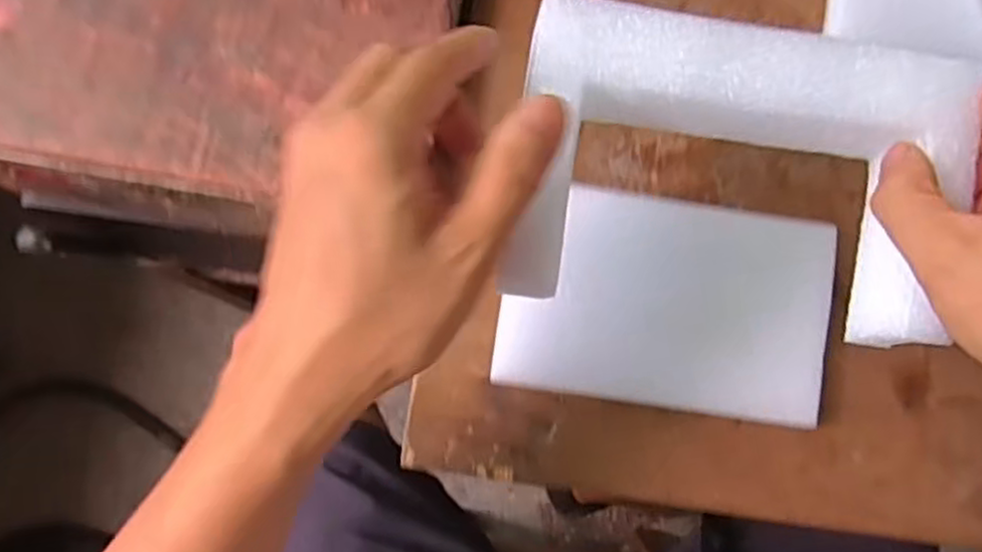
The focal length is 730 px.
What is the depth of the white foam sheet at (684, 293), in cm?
39.4
